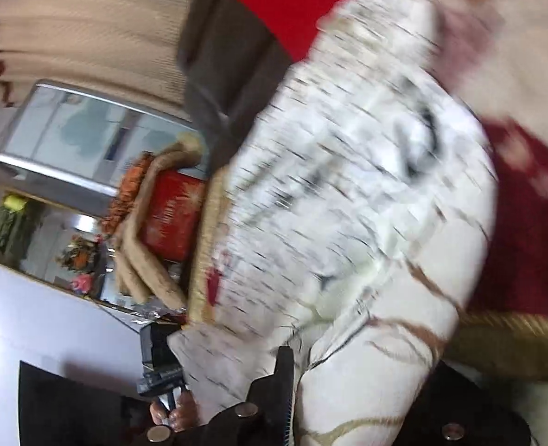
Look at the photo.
In the real scene, the point at (200, 123) and the point at (513, 287) are separated by 1204 millimetres, point to point.
Looking through the camera, the point at (97, 292) is about 1270 millimetres away.
From the viewpoint of this photo, the point at (105, 255) is 1321 millimetres away.
The point at (105, 255) and the point at (97, 292) are 200 millimetres apart.
The estimated depth of the point at (146, 265) from the camera is 777 millimetres.
Comparing the point at (190, 242) with the point at (513, 287), the nearer to the camera is the point at (513, 287).
Measured point to point, the point at (190, 242) and the point at (219, 144) are 375 millimetres apart.
From where the picture was taken, the point at (219, 144) is about 1027 millimetres away.
